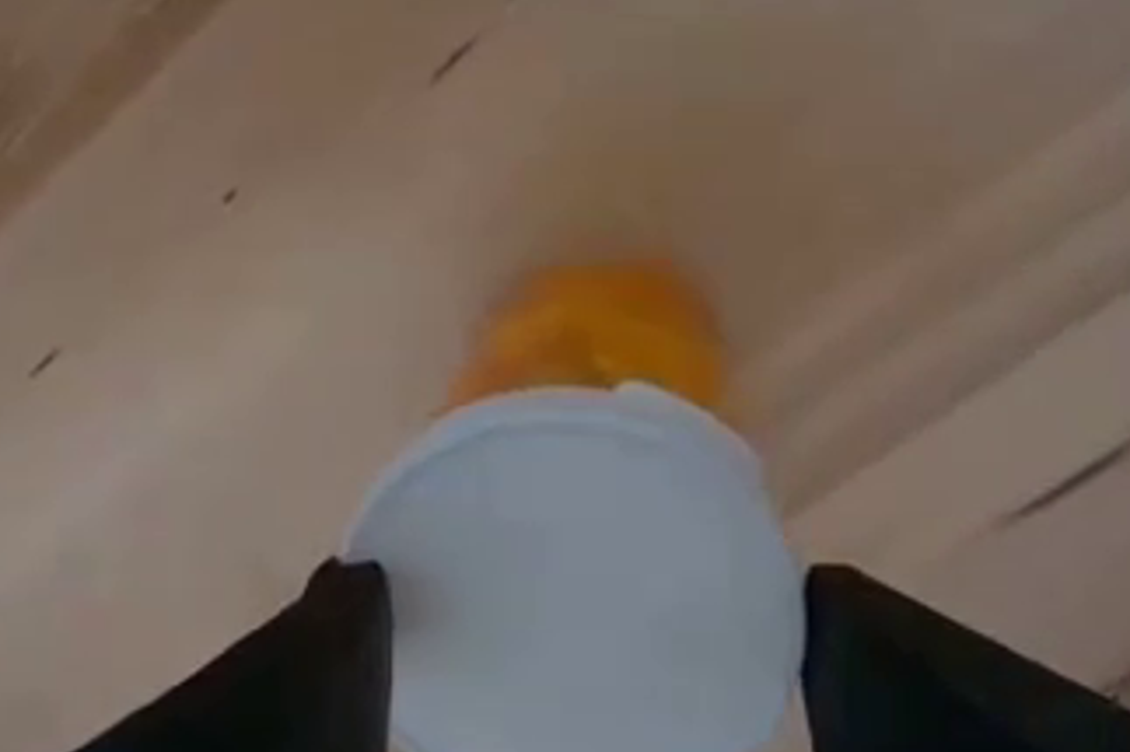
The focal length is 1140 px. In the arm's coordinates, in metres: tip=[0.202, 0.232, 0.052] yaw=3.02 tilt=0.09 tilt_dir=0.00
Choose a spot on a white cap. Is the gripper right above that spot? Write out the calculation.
White cap: at (578, 641)
Spot straight below the gripper: (615, 627)
Gap right in the picture ~ -0.003 m
Gap up in the picture ~ 0.002 m
Picture right, in the arm's axes = (cos(yaw), sin(yaw)) = (cos(3.02), sin(3.02)) = (-0.993, 0.121)
Picture up, in the arm's axes = (-sin(yaw), cos(yaw)) = (-0.121, -0.993)
Move = gap right * picture right + gap up * picture up = -0.003 * (-0.993, 0.121) + 0.002 * (-0.121, -0.993) = (0.003, -0.002) m
New position = tip + move = (0.202, 0.232) + (0.003, -0.002) = (0.205, 0.230) m
Length of the move = sqrt(0.003**2 + (-0.002)**2) = 0.004 m
Lined up (within 0.02 m)? 0.004 < 0.02, so yes
